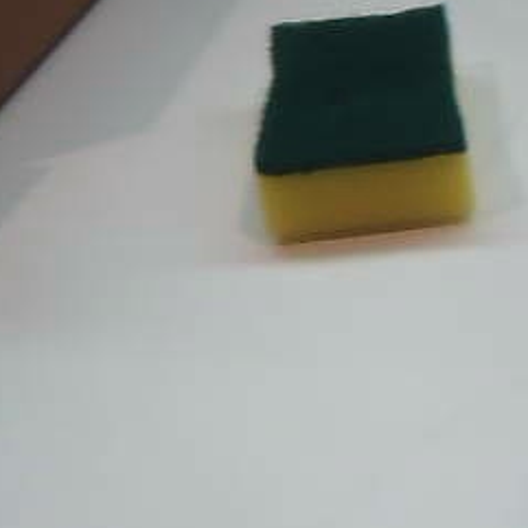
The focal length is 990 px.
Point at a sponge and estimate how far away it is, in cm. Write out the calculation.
Position in the image: (362, 150)
Edge pixels: (259, 136), (459, 112)
Span in pixels = √((459 - 259)² + (136 - 112)²) = 201 px
Actual span ≈ 6.7 cm
Distance from the camera = focal length · actual span / span in pixels = 990 · 6.7 / 201 = 33.0 cm
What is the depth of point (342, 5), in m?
0.469
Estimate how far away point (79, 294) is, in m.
0.330
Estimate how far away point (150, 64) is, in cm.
45.2
